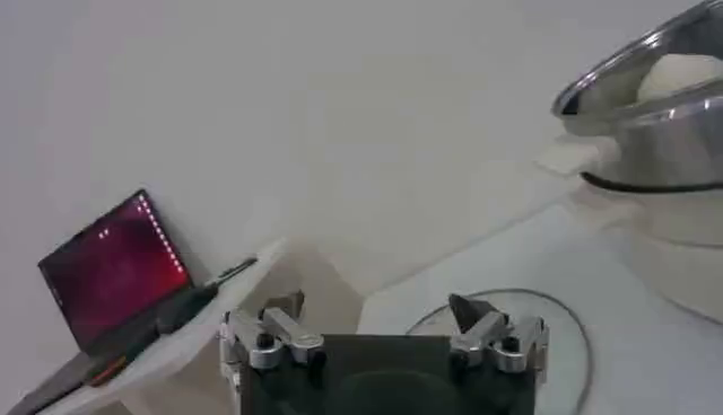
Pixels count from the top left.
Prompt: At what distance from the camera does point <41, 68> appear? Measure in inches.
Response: 30.6 in.

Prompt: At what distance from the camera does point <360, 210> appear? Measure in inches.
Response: 29.5 in.

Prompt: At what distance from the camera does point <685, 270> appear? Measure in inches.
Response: 11.9 in.

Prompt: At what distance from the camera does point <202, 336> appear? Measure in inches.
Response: 18.7 in.

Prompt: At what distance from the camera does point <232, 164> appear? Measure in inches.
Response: 30.2 in.

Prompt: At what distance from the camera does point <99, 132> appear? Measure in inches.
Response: 31.5 in.

